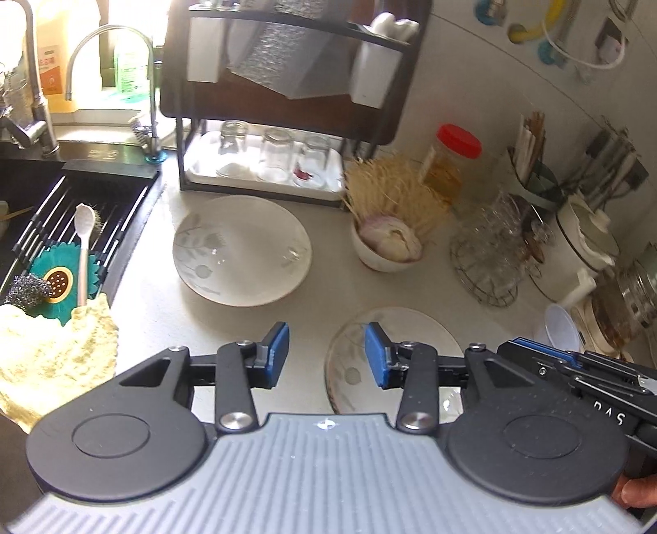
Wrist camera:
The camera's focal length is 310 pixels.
| the flat leaf-patterned plate at 407,333 depth from viewpoint | 38.6 cm |
